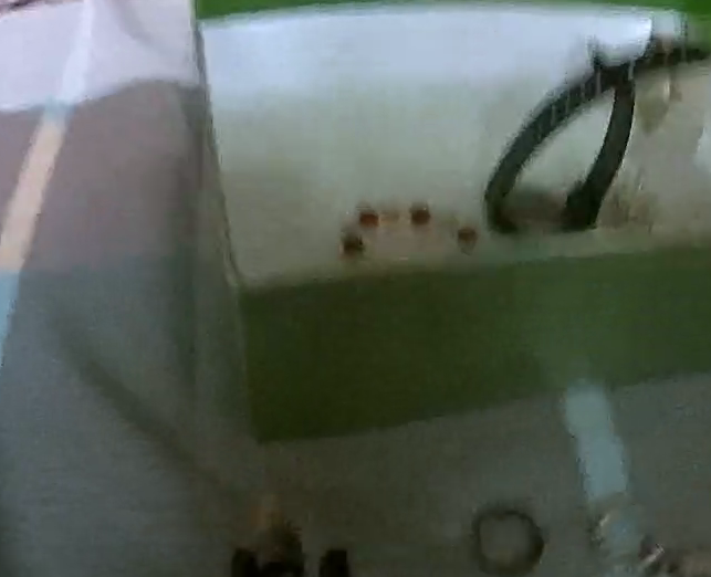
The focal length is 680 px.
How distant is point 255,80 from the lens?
1.032 ft

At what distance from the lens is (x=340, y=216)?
0.263 m

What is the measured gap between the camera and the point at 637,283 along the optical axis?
174 mm

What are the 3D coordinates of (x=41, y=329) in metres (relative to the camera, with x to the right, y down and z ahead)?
(-0.111, 0.012, 0.224)

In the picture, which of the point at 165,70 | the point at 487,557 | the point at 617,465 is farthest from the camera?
the point at 165,70

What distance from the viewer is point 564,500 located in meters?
0.192

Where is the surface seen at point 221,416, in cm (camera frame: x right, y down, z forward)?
(-4.1, 3.9, 20.4)

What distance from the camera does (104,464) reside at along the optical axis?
190mm

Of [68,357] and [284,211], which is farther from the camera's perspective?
[284,211]

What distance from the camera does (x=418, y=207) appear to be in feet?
0.878

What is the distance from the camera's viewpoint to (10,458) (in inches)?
7.42

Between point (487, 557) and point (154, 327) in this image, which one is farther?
point (154, 327)

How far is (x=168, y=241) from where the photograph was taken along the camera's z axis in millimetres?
255

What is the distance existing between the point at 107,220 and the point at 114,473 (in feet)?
0.377

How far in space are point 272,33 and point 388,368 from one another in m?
0.197

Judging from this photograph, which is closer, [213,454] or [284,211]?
[213,454]

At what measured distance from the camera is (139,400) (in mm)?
206

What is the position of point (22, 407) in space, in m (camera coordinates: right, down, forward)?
(-0.109, 0.037, 0.202)

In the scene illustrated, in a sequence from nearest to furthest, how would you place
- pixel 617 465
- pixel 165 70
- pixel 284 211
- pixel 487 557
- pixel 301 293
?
1. pixel 301 293
2. pixel 487 557
3. pixel 617 465
4. pixel 284 211
5. pixel 165 70

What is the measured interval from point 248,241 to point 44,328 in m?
0.081

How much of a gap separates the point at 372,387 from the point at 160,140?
17.4cm

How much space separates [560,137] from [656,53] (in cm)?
9.7
